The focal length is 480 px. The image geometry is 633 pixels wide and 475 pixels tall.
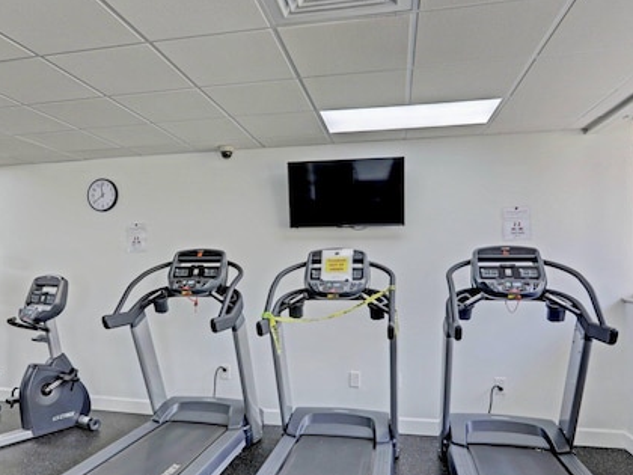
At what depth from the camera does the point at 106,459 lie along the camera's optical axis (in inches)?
119

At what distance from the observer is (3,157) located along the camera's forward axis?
4.48 m

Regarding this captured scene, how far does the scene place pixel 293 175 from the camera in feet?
13.6

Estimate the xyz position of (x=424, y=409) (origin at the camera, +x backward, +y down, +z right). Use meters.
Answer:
(-4.13, 1.48, 0.91)

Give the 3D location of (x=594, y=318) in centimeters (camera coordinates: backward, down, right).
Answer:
(-388, 64, 213)

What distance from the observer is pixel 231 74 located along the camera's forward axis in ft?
8.94

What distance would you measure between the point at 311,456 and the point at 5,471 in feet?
7.31

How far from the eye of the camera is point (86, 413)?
4.20 metres

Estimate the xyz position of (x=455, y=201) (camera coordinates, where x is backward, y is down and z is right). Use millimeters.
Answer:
(-4144, -293, 1146)

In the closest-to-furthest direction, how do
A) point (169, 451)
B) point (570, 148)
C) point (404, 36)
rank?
1. point (404, 36)
2. point (169, 451)
3. point (570, 148)

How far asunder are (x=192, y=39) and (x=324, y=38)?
0.63 metres

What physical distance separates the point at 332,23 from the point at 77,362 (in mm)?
4120

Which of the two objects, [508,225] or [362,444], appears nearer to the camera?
[362,444]

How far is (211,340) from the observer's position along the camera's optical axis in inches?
173

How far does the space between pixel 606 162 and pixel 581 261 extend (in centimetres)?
79

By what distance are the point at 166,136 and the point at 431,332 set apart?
9.08 feet

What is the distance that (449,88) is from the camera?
120 inches

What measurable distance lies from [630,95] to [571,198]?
91cm

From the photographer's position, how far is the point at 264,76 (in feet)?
9.06

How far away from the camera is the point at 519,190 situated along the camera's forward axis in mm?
4070

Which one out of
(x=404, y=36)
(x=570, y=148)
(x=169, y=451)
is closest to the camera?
(x=404, y=36)

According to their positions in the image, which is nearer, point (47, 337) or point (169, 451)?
point (169, 451)

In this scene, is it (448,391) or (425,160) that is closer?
(448,391)
